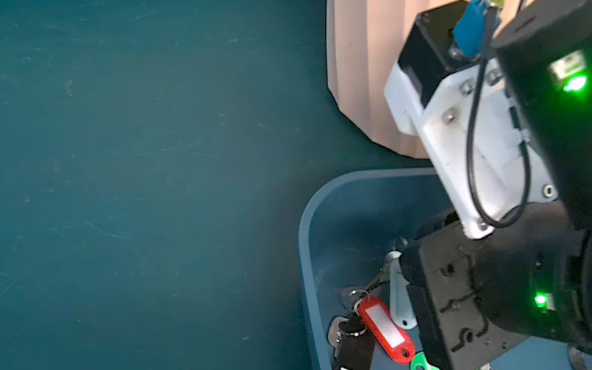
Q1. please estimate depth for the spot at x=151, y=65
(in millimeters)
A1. about 396 mm

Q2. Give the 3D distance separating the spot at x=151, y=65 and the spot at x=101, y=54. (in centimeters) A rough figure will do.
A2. about 4 cm

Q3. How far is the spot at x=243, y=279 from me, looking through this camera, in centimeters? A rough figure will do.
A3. about 31 cm

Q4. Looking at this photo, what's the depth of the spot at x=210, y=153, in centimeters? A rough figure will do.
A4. about 36 cm

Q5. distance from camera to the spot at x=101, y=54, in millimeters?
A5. about 395 mm

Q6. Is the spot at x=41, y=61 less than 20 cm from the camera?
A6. nope

